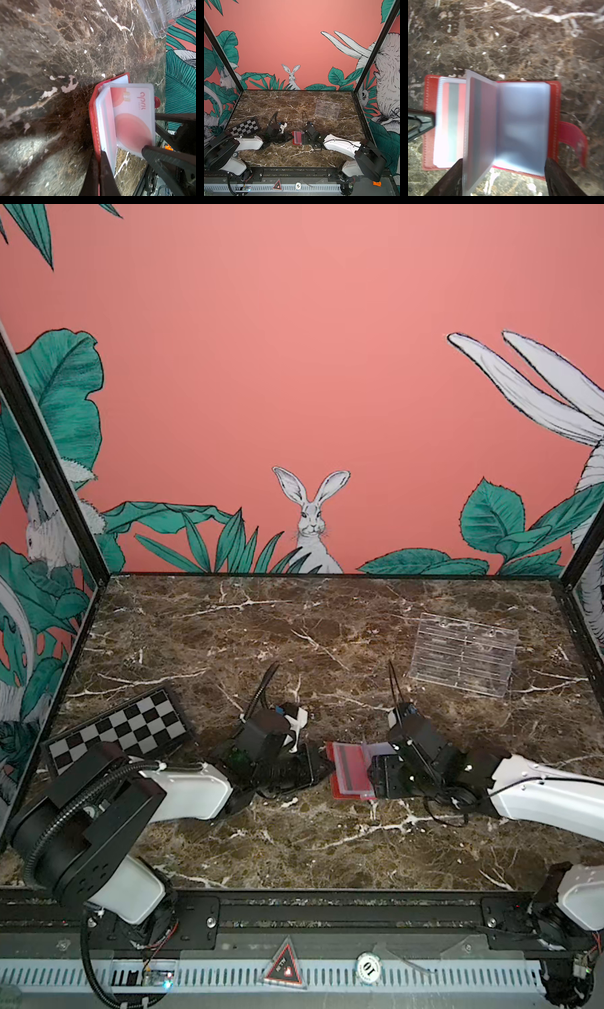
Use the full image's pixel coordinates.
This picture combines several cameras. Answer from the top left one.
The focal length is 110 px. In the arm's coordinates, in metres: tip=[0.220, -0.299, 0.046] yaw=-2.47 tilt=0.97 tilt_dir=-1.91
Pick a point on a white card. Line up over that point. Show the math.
White card: at (131, 118)
Where the gripper would land: (72, 146)
Error right in the picture: about 0.053 m
Error up in the picture: about 0.024 m
Picture right, in the arm's axes = (cos(yaw), sin(yaw)) = (cos(-2.47), sin(-2.47)) = (-0.783, -0.622)
Picture up, in the arm's axes = (-sin(yaw), cos(yaw)) = (0.622, -0.783)
Move = error right * picture right + error up * picture up = 0.053 * (-0.783, -0.622) + 0.024 * (0.622, -0.783) = (-0.027, -0.052) m
Target = tip + move = (0.220, -0.299) + (-0.027, -0.052) = (0.193, -0.351) m
Distance to move = sqrt((-0.027)^2 + (-0.052)^2) = 0.059 m
Already lined up (within 0.02 m)? 0.059 >= 0.02, so no
